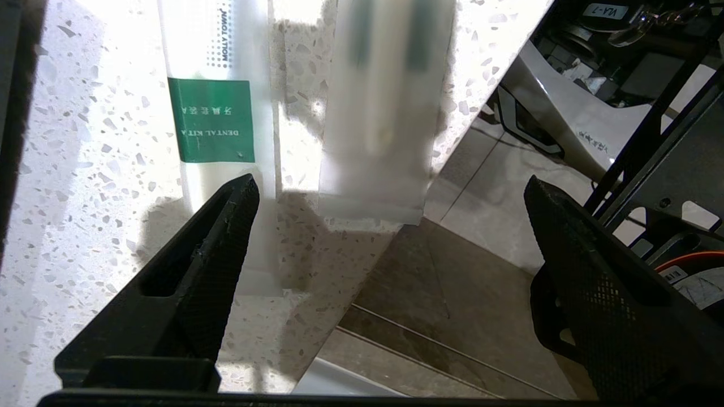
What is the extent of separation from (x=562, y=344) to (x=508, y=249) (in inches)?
38.96

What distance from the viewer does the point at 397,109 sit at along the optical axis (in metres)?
0.132

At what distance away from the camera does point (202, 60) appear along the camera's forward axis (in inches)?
4.60

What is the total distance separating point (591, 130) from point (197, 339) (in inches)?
34.20

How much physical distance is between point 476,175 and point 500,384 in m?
0.634

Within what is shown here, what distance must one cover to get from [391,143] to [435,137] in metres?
0.017

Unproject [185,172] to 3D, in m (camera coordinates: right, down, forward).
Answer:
(-0.064, -0.013, 0.133)

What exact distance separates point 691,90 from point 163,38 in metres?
0.274

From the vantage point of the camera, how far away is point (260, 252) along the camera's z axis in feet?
0.501

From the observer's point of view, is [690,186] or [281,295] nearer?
[281,295]

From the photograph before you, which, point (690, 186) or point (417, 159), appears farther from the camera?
point (690, 186)

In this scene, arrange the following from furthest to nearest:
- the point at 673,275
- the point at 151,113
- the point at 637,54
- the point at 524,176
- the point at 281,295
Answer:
1. the point at 524,176
2. the point at 637,54
3. the point at 673,275
4. the point at 281,295
5. the point at 151,113

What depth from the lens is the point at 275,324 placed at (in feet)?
0.572

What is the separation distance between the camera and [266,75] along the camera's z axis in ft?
0.401

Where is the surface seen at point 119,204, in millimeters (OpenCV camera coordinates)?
(-100, -1, 150)

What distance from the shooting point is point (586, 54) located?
2.435 feet

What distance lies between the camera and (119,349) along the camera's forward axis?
6.4 centimetres

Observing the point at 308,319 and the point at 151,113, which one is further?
the point at 308,319

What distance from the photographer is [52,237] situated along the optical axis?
0.157 m

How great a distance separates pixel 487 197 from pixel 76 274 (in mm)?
1086

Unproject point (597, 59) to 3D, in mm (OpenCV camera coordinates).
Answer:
(479, -303, 748)

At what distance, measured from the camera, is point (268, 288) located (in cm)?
16.3

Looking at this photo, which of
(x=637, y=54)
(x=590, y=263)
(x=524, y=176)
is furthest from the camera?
(x=524, y=176)
